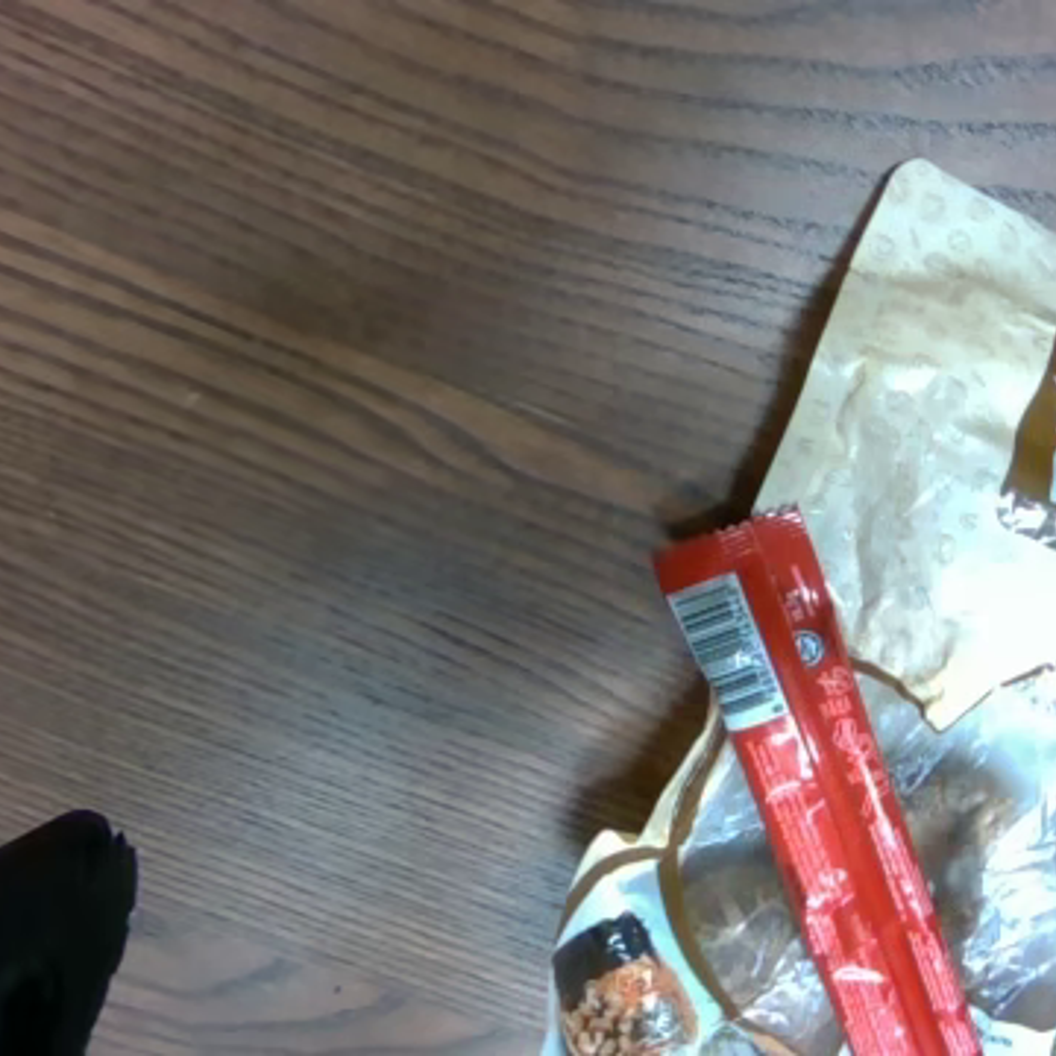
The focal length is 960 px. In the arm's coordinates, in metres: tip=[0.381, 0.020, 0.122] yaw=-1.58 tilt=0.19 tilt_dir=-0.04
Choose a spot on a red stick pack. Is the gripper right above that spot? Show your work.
Red stick pack: pixel (740, 576)
Spot straight below the gripper: (611, 533)
Offset right in the picture ≈ 0.027 m
Offset up in the picture ≈ -0.004 m
Picture right, in the arm's axes = (cos(yaw), sin(yaw)) = (cos(-1.58), sin(-1.58)) = (-0.009, -1.000)
Picture up, in the arm's axes = (-sin(yaw), cos(yaw)) = (1.000, -0.009)
Move = offset right · picture right + offset up · picture up = 0.027 · (-0.009, -1.000) + (-0.004) · (1.000, -0.009) = (-0.004, -0.027) m
New position = tip + move = (0.381, 0.020) + (-0.004, -0.027) = (0.377, -0.007) m
Length of the move = √((-0.004)² + (-0.027)²) = 0.027 m
Lined up (within 0.02 m)? 0.027 ≥ 0.02, so no
